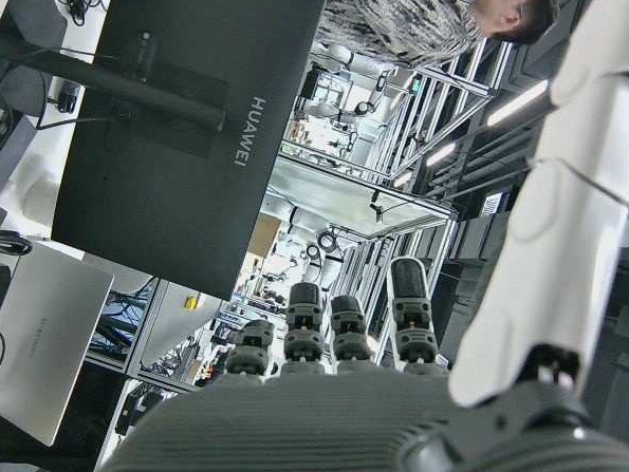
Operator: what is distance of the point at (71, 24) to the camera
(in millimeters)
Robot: The point at (71, 24) appears at a camera distance of 817 millimetres.
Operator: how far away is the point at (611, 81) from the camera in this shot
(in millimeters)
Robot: Judging by eye, the point at (611, 81) is 85 millimetres from the camera.
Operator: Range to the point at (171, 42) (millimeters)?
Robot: The point at (171, 42) sits 737 millimetres from the camera.
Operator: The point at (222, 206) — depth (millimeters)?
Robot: Relative to the camera, the point at (222, 206) sits at a depth of 759 millimetres.
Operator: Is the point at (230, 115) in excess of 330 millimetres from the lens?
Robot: Yes.
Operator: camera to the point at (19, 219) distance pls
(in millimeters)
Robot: From the viewpoint of this photo, the point at (19, 219) is 887 millimetres away.
